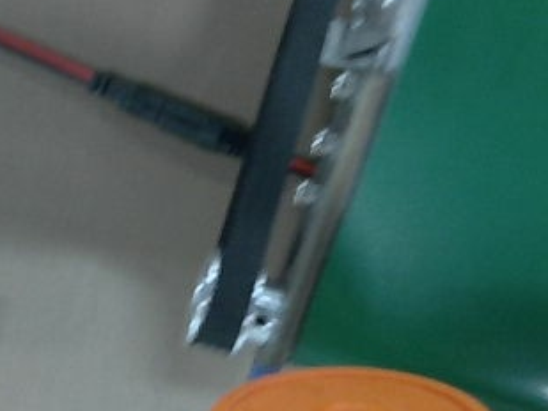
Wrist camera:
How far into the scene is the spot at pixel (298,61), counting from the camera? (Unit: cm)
22.4 cm.
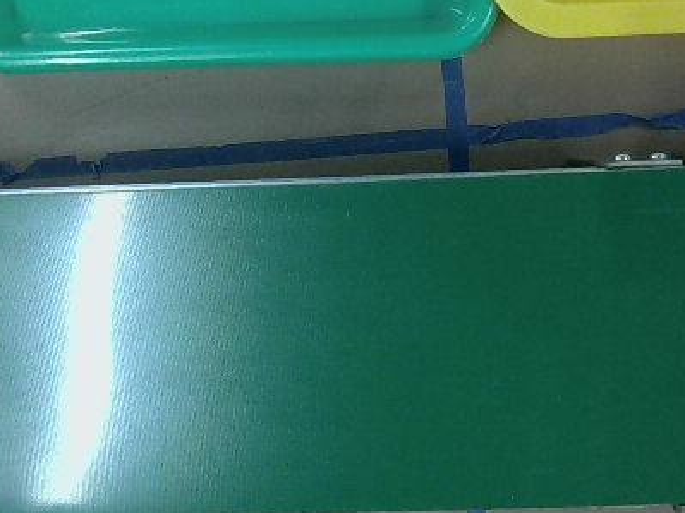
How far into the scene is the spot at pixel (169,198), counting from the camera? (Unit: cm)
33.9 cm.
